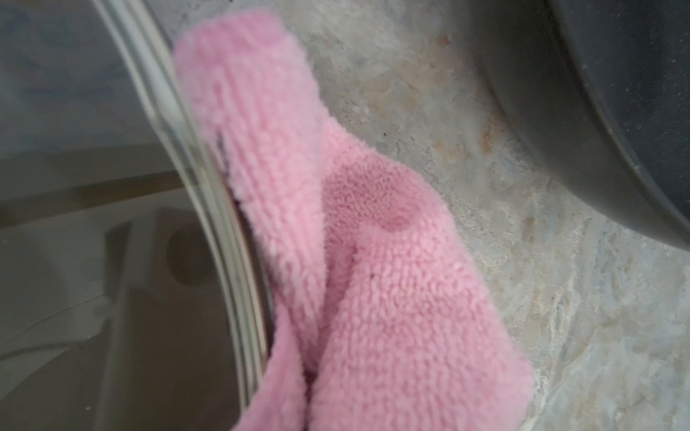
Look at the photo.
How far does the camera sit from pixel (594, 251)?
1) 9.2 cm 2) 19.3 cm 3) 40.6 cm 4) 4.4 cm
2
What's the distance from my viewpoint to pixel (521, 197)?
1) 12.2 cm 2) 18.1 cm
2
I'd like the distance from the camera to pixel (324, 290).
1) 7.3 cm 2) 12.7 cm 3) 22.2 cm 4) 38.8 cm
1
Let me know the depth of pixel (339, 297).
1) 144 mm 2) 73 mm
2
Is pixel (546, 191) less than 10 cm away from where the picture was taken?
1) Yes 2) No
2
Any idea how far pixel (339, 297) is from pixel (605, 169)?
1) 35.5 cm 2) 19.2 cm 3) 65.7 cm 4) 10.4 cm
4
